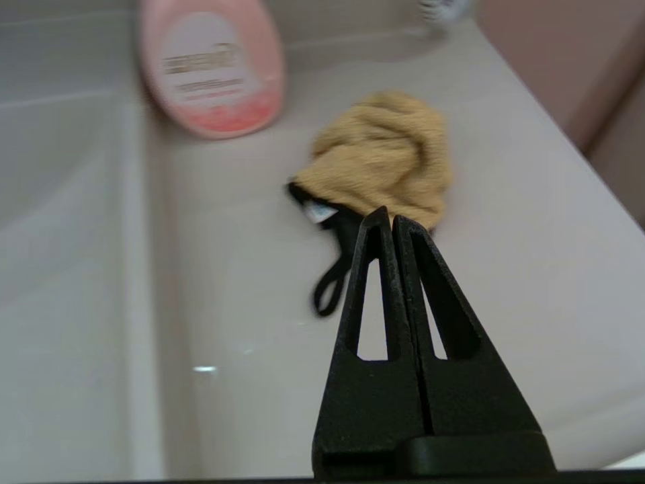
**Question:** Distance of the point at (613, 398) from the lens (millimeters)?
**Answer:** 281 millimeters

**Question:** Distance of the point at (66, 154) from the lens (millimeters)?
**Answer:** 361 millimeters

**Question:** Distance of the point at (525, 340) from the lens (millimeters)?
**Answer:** 306 millimeters

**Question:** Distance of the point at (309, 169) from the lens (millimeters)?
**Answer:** 333 millimeters

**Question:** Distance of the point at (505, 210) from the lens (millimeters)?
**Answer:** 368 millimeters

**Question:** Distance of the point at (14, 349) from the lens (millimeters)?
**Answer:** 349 millimeters

